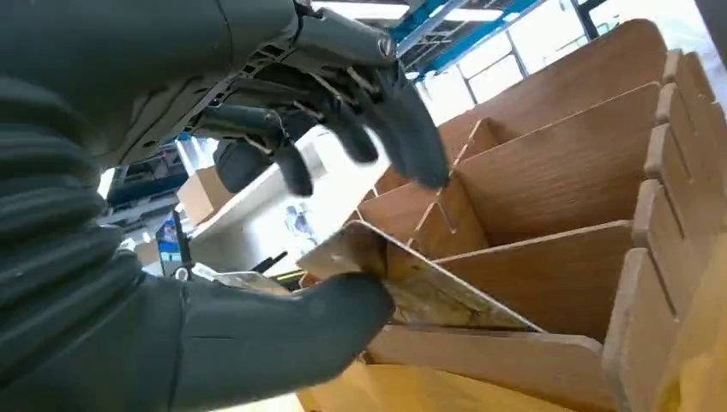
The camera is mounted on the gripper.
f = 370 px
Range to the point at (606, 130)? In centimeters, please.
About 14.1 centimeters.

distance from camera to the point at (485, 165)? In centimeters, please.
Estimated at 18.4 centimeters.

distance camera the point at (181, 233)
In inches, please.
Somewhere near 45.3 inches.

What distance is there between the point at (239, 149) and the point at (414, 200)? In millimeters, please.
roughly 535 millimeters

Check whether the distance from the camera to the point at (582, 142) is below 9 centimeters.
Nope.

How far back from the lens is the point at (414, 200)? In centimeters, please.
Maybe 23.0 centimeters.

